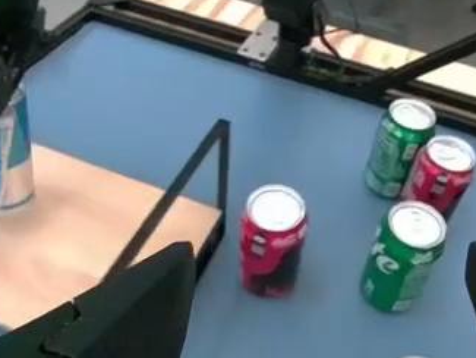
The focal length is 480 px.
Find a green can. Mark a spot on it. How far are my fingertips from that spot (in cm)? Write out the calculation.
Where the fingertips would meet: at (330, 263), depth ≈ 11.0 cm
Green can: at (407, 123), depth ≈ 54.1 cm
Ahead = object depth - fingertip depth = 54.1 - 11.0 = 43.1 cm
Right of the fingertips ≈ 12.9 cm
Down from the fingertips ≈ -8.4 cm
Distance = √(ahead² + right² + down²) = √(43.1² + 12.9² + (-8.4)²) = 45.8 cm
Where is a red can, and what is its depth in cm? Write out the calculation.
Pixel: (274, 222)
Edges: (240, 238), (301, 243)
Apparent size = √((301 - 240)² + (243 - 238)²) = 61 px
Actual size ≈ 5.8 cm
Distance from the camera = focal length × actual size / apparent size = 480 × 5.8 / 61 = 45.6 cm
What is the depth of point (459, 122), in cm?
73.1
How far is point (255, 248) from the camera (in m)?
0.446
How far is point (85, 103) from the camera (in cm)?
69.9
